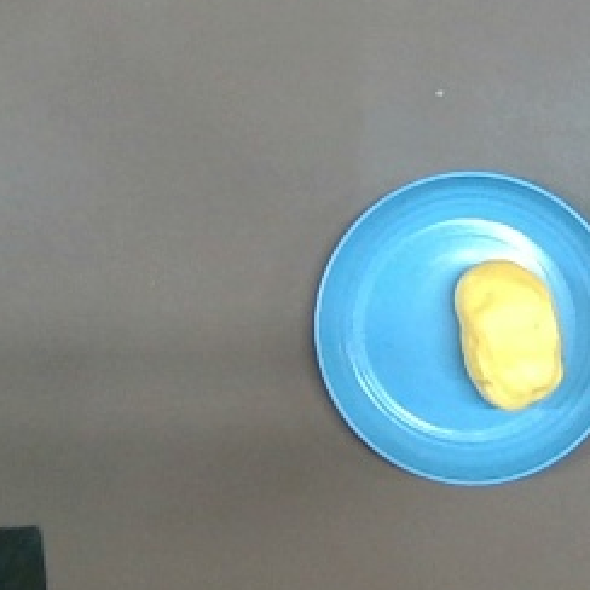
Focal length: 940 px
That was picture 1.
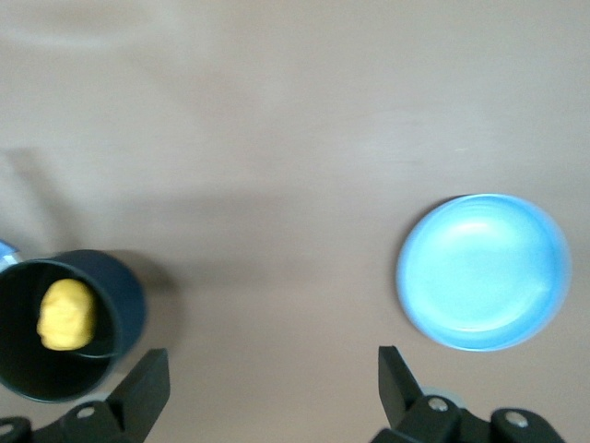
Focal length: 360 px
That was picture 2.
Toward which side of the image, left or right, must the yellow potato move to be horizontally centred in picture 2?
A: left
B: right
B

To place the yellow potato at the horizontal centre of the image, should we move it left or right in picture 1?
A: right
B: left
B

